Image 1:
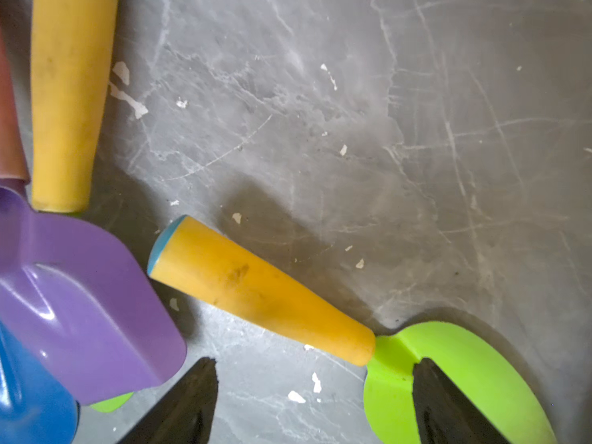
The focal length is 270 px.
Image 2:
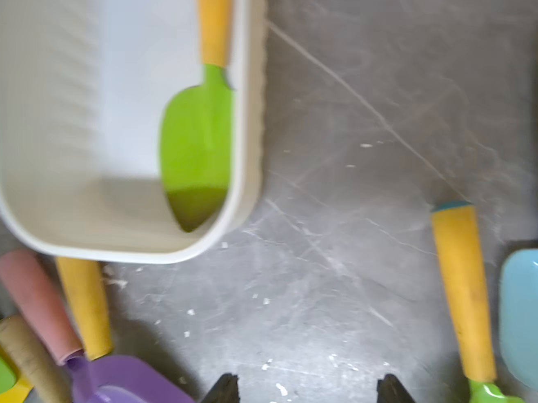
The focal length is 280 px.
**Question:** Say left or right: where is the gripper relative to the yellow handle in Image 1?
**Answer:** right

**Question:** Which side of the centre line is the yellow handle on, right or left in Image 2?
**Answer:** right

